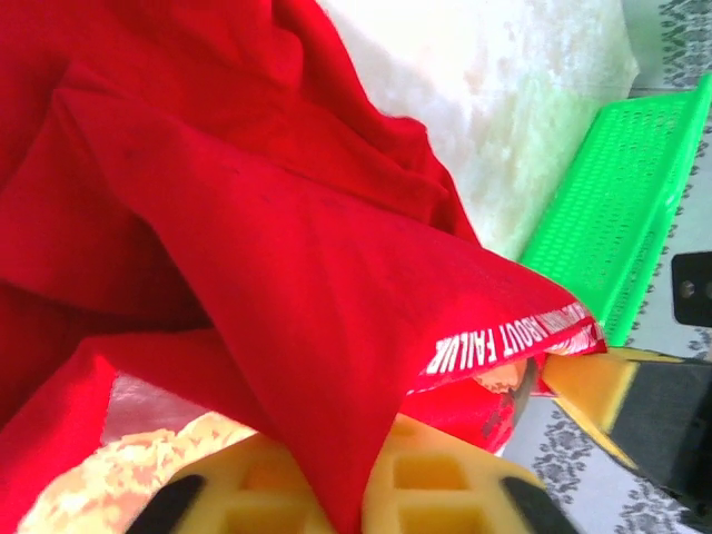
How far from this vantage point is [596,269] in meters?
0.392

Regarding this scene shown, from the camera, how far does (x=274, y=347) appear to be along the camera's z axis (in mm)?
79

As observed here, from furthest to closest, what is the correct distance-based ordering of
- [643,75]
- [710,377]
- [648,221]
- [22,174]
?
1. [643,75]
2. [648,221]
3. [710,377]
4. [22,174]

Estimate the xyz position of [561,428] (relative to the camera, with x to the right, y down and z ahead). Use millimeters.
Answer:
(344, 256, 703)

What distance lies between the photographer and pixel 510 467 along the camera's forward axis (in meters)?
0.067

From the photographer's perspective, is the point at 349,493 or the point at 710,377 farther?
the point at 710,377

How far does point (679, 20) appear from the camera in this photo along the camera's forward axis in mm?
471

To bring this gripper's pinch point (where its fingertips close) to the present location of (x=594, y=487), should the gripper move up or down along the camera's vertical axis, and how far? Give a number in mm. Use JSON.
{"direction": "down", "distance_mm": 301}

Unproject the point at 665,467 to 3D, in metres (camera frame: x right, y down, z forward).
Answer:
(0.142, 0.088, 0.194)

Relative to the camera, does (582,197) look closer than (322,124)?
No

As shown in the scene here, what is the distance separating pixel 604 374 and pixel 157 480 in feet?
0.642

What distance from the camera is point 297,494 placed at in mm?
61

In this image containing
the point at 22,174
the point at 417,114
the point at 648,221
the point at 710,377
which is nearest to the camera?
the point at 22,174

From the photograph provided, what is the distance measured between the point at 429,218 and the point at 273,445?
0.657 feet

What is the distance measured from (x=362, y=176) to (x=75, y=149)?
122mm

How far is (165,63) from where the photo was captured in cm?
13.2

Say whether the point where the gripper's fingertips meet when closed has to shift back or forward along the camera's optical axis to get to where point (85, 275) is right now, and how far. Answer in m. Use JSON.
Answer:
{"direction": "forward", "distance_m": 0.029}

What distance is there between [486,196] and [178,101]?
0.270 metres

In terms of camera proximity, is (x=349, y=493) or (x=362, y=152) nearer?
(x=349, y=493)

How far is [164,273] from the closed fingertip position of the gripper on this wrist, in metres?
0.079

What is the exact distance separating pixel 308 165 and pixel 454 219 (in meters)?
0.121

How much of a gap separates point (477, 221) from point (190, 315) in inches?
10.44

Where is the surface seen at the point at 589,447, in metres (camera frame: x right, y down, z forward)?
(0.376, 0.277, 0.677)

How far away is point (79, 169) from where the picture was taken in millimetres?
117

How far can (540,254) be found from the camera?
1.444ft

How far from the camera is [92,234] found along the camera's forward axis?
0.122 metres

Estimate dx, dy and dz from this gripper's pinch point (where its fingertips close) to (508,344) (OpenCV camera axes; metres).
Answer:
(0.048, -0.012, 0.039)
